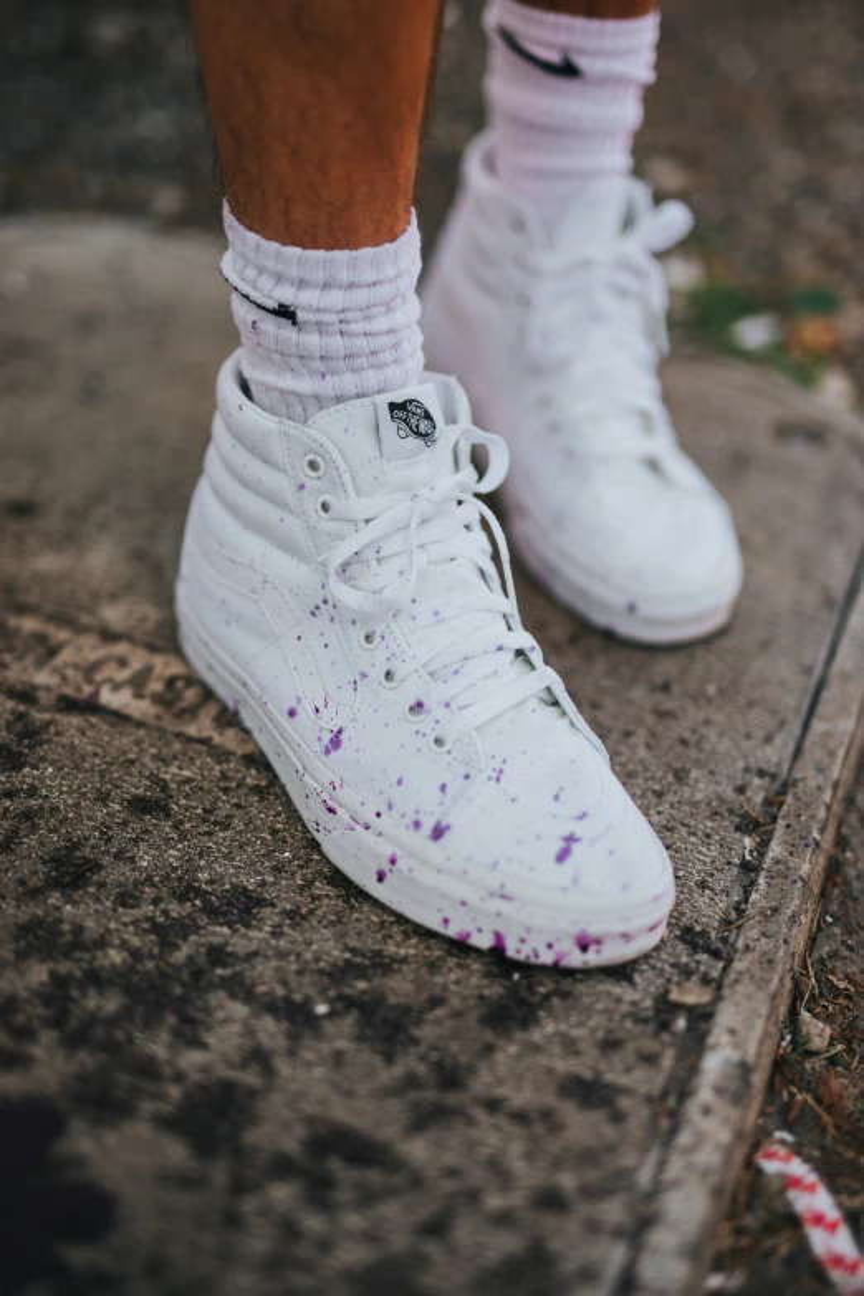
- Find the distance between the shoe tongue at <386, 436> and the camera. Answer in cm.
- From where the picture was taken, the shoe tongue at <386, 436> is about 74.2 centimetres away.
- Find the distance between the white rubber sole at <406, 861> and the camera. Answer in cm.
- From where the picture was taken, the white rubber sole at <406, 861> is about 73.2 centimetres away.
- Find the distance between the black and white logo tag and the camera. Answer in cm.
- From where the picture was taken, the black and white logo tag is about 74.5 centimetres away.
- Find the distance between the white crew sock at <323, 320> and the camera. Answer in cm.
- From where the picture was taken, the white crew sock at <323, 320> is about 72.7 centimetres away.
- Find the distance between the surface at <181, 926> and the camera. Answer in cm.
- From where the picture was taken, the surface at <181, 926> is about 73.2 centimetres away.
